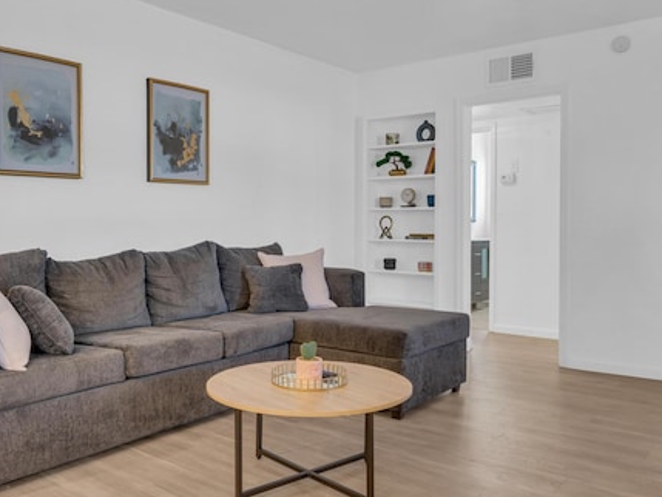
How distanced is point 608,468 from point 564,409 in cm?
92

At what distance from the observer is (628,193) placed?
15.0ft

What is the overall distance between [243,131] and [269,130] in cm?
32

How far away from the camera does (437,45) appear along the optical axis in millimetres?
5037

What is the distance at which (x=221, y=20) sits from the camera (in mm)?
4403

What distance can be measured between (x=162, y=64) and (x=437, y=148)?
254 cm

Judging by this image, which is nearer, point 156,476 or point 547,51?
point 156,476

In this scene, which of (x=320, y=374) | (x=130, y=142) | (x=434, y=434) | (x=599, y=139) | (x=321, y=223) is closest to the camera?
(x=320, y=374)

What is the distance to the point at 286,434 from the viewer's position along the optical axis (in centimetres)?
312

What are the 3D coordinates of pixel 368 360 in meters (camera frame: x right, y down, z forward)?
(0.22, 0.66, 3.56)

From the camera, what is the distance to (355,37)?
483cm

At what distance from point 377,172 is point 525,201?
1.54 metres

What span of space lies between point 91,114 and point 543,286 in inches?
176

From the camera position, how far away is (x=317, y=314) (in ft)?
13.2

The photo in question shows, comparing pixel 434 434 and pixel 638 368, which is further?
pixel 638 368

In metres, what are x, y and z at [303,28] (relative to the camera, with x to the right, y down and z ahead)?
(-0.22, -1.70, 4.61)

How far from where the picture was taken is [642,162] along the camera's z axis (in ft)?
14.8

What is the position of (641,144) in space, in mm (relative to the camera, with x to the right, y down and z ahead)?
(2272, -766, 4513)

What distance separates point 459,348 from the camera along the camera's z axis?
397 centimetres

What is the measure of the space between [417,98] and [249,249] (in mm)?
2252

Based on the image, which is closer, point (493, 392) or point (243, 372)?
point (243, 372)

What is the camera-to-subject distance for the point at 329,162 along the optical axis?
18.9 feet

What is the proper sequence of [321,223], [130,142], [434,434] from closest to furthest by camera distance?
1. [434,434]
2. [130,142]
3. [321,223]
